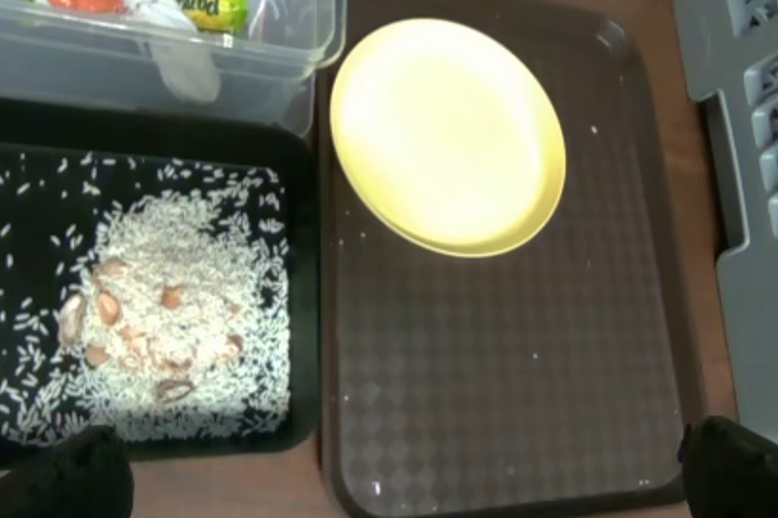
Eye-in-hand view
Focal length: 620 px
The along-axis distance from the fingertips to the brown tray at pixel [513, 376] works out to 268 mm.
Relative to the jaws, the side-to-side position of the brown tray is 77 mm to the right.
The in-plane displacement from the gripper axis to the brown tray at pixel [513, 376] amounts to 77 mm to the right and 202 mm down.
